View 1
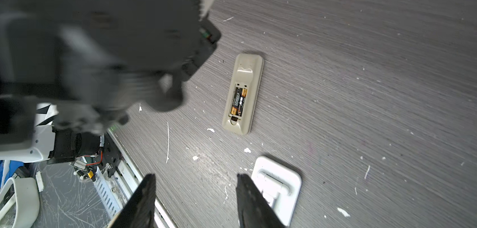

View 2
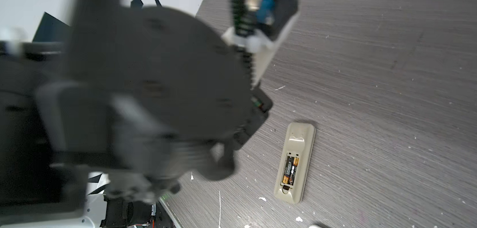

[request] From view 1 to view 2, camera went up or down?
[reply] up
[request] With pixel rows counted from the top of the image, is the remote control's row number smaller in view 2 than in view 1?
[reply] no
